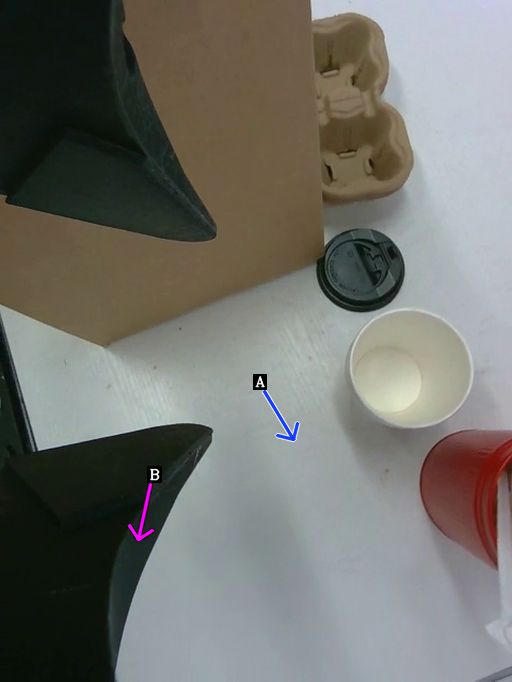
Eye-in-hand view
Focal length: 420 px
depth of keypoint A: 41.3 cm
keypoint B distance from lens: 8.1 cm
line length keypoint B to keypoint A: 34.2 cm
